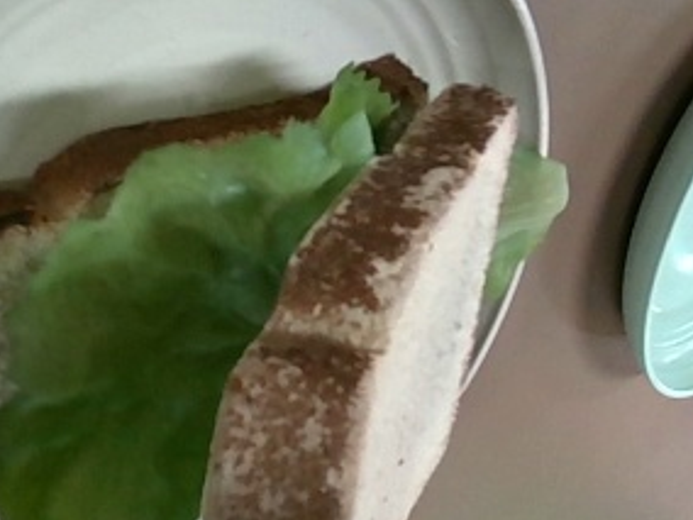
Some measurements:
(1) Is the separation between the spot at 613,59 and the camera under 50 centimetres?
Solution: Yes.
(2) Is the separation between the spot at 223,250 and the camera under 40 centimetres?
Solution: Yes.
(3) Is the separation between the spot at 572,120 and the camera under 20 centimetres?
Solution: No.
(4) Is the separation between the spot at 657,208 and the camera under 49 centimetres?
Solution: Yes.
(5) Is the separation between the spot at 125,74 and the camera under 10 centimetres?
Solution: No.
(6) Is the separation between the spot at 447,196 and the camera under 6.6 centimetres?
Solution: No.
